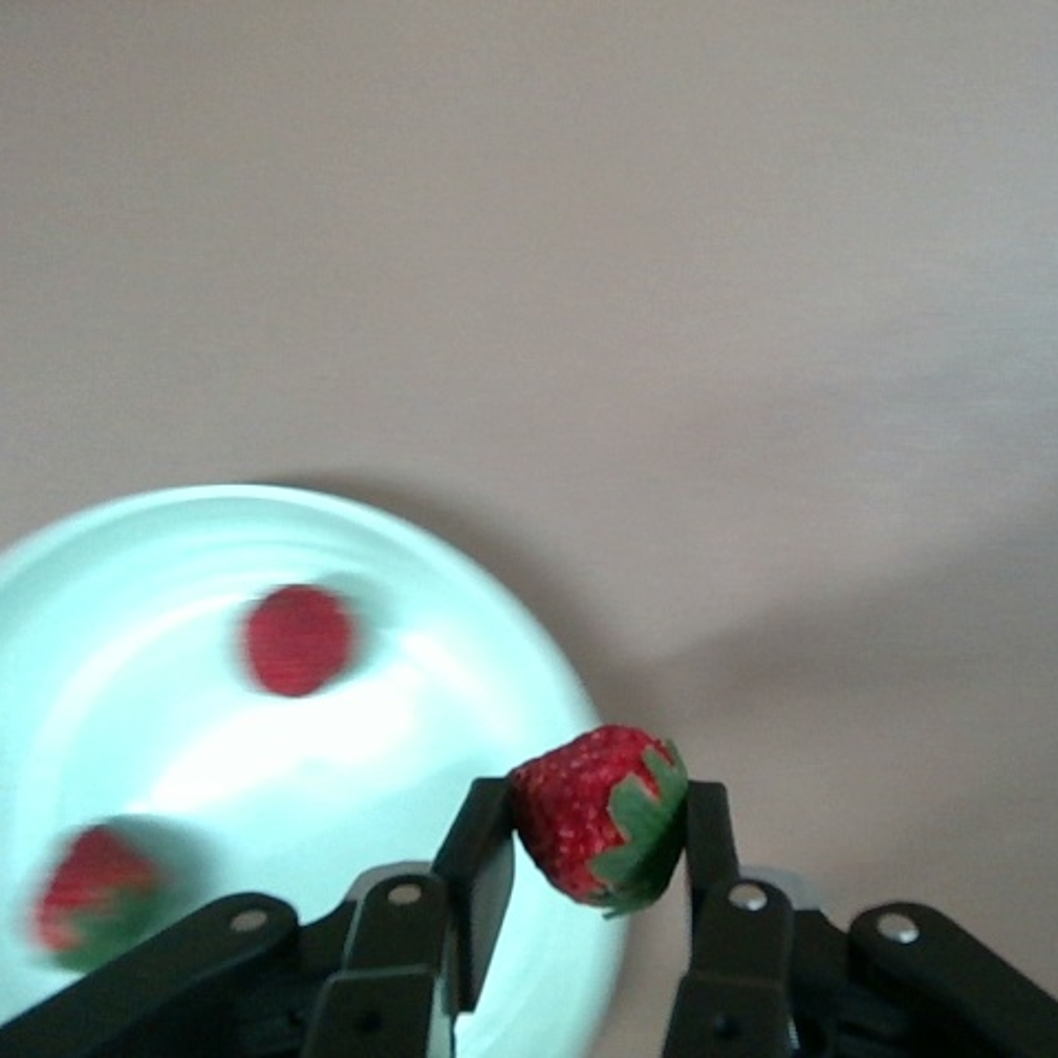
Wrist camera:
Please work out how wide the red strawberry near <596, 805> is. Use cm. Use a full sentence.
=> The true width of the red strawberry near <596, 805> is 2.9 cm.
What's the length of the vector from the plate near <98, 695> to the red strawberry near <596, 805>, in cm? Use a full sentence.
=> The distance separating the plate near <98, 695> and the red strawberry near <596, 805> is roughly 17.6 cm.
